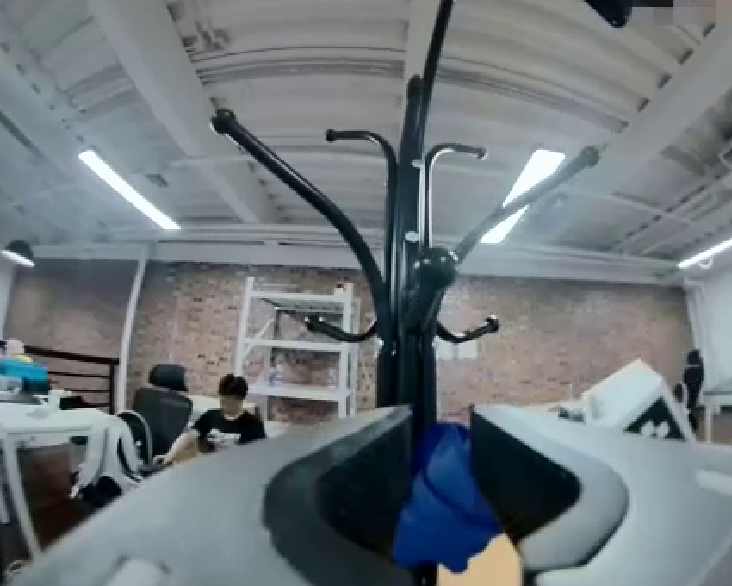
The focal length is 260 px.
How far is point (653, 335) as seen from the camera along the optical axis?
7.485 feet

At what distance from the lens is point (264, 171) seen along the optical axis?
226.2 centimetres

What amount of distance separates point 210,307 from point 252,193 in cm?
138.7

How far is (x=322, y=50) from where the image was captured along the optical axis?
1164mm

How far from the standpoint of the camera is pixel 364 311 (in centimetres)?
274.8

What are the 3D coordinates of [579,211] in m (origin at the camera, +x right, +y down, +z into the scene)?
(1.968, -0.778, 1.842)

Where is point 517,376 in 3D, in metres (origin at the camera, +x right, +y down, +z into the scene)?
(1.587, 0.934, 2.417)

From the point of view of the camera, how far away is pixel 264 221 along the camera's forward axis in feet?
8.60

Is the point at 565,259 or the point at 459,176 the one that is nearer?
the point at 459,176

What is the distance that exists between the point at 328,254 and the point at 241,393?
5.631 ft

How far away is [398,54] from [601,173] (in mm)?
1758

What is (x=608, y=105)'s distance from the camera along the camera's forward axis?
3.174 feet

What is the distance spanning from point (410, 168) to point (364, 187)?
2.29 metres

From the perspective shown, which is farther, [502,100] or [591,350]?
[591,350]

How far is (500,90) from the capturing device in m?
1.17

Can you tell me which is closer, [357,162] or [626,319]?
[357,162]

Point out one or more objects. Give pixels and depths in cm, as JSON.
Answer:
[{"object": "cloth", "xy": [438, 505], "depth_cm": 14.1}]

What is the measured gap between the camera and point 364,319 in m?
2.72
